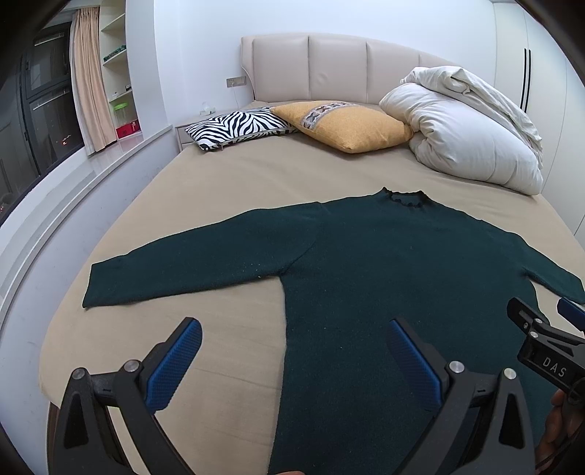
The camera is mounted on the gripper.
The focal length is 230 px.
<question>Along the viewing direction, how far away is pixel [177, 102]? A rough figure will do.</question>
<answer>148 cm</answer>
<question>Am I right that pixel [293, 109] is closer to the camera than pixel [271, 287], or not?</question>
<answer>no</answer>
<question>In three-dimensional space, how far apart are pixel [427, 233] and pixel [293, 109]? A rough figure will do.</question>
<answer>59 cm</answer>
